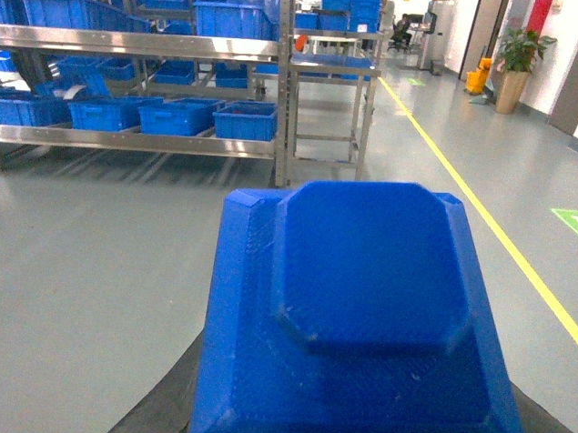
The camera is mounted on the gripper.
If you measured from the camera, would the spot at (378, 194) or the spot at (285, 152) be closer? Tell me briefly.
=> The nearer one is the spot at (378, 194).
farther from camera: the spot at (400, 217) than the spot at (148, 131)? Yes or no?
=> No.
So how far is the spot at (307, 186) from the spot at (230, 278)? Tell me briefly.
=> roughly 2.1 centimeters
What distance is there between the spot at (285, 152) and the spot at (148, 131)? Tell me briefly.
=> I'd say 88.8 centimeters.
